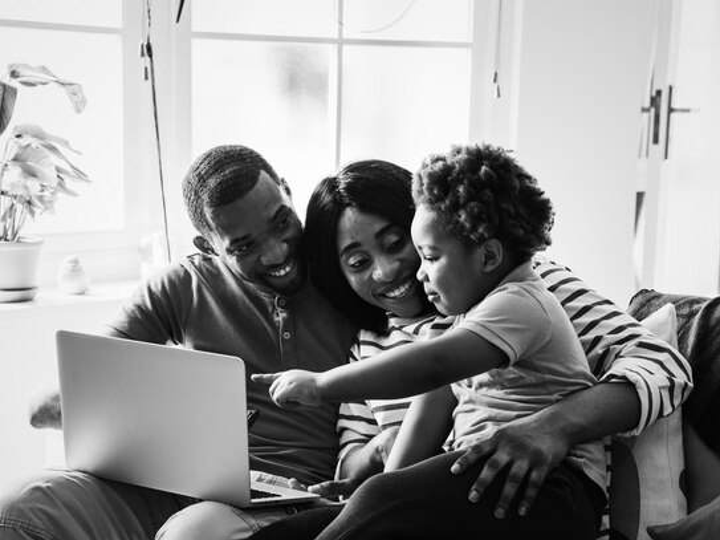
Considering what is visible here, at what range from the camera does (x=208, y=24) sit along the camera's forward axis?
9.42 ft

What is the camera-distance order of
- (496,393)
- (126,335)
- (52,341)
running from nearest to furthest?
(496,393) → (126,335) → (52,341)

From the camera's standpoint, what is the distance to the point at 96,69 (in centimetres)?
276

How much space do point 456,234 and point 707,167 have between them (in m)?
4.02

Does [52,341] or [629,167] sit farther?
[629,167]

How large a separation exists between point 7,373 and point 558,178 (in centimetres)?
176

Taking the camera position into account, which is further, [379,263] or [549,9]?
[549,9]

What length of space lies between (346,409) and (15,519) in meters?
0.61

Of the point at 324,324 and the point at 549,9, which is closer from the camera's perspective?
the point at 324,324

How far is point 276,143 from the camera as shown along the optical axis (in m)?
3.04

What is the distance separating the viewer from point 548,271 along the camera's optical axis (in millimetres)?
1749

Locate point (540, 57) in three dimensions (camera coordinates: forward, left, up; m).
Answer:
(3.13, -0.56, 0.66)

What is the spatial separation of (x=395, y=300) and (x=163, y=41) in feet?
4.62

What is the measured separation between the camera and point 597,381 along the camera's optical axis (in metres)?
1.52

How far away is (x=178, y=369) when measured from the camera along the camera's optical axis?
1453 mm

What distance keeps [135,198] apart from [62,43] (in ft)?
1.53

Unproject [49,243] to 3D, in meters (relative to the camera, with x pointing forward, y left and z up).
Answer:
(2.73, 0.85, 0.07)

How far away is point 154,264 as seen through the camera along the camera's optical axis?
2695 mm

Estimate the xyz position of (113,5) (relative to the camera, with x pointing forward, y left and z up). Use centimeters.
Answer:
(275, 68, 73)

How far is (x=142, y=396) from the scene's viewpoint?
1.50 meters

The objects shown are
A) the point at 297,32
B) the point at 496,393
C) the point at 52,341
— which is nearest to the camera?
the point at 496,393

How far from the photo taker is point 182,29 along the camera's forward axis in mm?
2811

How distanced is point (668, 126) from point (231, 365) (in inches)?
87.7
